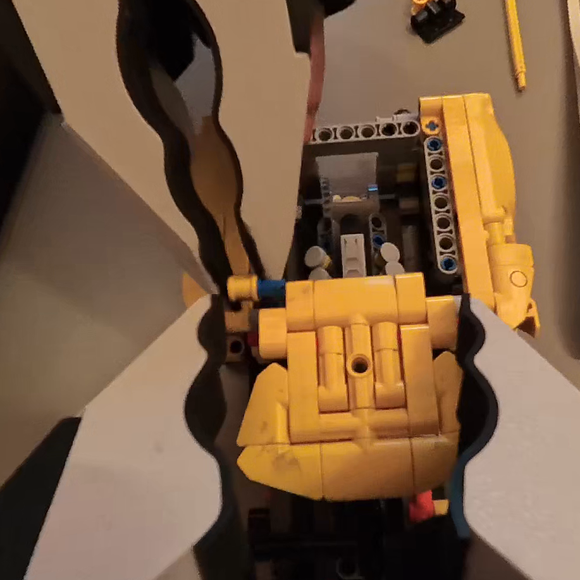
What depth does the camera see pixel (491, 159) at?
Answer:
about 182 millimetres
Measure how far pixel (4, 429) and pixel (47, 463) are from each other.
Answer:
about 159 millimetres
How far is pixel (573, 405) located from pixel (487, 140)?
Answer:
about 126 millimetres
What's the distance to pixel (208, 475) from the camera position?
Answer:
about 78 millimetres
